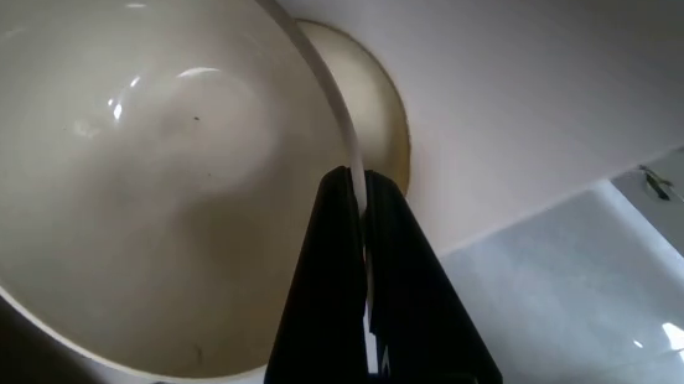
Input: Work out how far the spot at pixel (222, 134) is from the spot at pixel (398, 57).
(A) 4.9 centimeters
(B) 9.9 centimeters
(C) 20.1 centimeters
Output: B
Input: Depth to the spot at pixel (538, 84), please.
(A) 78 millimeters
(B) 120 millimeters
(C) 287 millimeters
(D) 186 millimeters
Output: D
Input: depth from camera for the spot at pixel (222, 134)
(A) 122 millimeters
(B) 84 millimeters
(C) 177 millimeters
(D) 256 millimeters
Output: C
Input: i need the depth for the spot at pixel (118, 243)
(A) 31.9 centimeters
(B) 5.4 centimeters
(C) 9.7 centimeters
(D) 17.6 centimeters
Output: D
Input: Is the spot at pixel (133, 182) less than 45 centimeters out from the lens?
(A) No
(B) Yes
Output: B
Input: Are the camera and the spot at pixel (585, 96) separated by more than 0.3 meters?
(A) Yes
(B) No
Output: B
